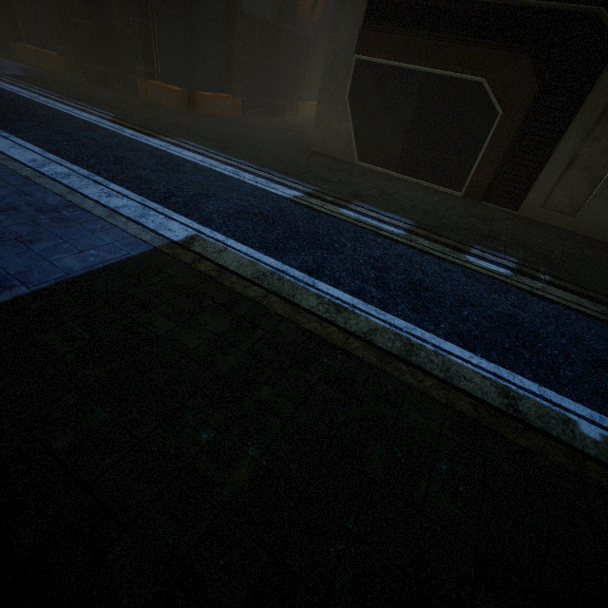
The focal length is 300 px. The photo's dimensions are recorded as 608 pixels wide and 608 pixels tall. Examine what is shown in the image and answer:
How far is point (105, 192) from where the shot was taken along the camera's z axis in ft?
19.5

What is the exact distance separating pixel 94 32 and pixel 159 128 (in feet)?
30.7

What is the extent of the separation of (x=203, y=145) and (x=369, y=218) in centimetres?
632

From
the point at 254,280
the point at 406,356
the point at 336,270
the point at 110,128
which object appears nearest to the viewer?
the point at 406,356

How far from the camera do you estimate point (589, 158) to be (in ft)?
28.2

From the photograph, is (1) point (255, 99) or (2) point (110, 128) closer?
(2) point (110, 128)

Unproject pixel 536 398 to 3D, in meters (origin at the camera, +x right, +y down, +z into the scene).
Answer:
(2.69, 1.10, 3.52)

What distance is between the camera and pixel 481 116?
9.48 m

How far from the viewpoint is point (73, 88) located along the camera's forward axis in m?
14.3

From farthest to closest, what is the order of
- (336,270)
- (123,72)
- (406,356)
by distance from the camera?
1. (123,72)
2. (336,270)
3. (406,356)

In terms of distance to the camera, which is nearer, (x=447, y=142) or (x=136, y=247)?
(x=136, y=247)

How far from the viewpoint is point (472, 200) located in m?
10.5

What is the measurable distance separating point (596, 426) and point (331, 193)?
705 cm

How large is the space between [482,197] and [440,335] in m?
8.54

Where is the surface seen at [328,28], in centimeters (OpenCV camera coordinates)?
(166, -1888, 2080)

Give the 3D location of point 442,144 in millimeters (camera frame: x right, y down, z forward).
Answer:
(4696, -5406, 10328)

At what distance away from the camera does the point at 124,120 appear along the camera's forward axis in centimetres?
1098

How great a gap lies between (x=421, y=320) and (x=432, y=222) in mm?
4469

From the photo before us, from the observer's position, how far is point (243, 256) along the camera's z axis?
4930 millimetres

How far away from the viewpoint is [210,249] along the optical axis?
194 inches

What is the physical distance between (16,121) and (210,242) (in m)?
8.68

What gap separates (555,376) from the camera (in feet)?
12.8

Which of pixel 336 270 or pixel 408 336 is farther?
pixel 336 270
